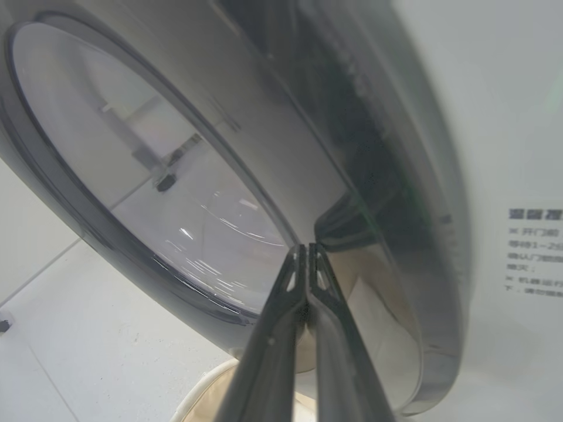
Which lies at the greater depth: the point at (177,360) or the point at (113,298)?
point at (113,298)
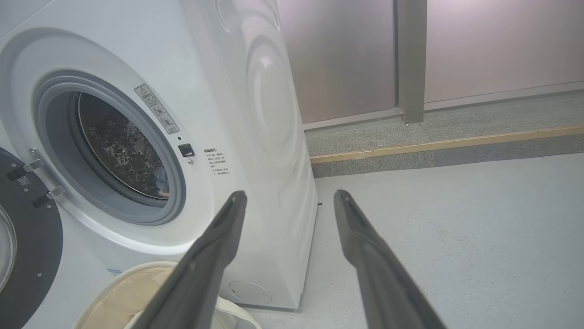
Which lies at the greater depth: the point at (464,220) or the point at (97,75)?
point at (464,220)
